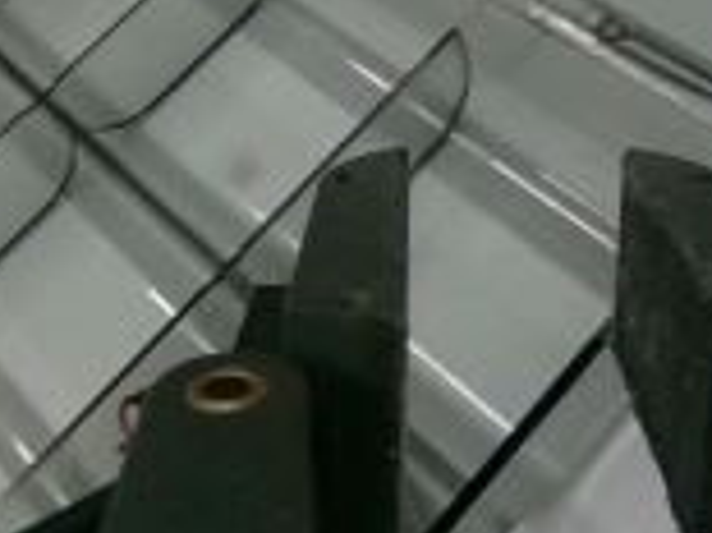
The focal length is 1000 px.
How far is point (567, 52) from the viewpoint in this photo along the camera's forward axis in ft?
0.49

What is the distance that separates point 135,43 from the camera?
20.8cm

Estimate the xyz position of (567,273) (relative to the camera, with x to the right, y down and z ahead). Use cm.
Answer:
(3.9, 0.1, 18.1)

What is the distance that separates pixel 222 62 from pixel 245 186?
3.3 centimetres

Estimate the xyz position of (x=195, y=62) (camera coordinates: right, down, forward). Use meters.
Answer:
(-0.036, -0.046, 0.223)

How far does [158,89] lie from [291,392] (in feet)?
0.54

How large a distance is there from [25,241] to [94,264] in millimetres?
19

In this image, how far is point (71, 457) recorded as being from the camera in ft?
0.56

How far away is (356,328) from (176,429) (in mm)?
15

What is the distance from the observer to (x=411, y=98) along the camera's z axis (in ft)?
0.59

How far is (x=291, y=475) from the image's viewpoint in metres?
0.06

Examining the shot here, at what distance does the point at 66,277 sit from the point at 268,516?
0.16 meters

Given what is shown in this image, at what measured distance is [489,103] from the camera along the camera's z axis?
196mm

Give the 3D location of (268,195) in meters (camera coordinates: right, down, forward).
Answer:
(-0.017, -0.015, 0.204)

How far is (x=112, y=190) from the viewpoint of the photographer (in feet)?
0.70

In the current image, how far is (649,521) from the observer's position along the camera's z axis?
16.2 centimetres

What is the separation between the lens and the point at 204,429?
68mm

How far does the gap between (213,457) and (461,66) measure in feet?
0.44
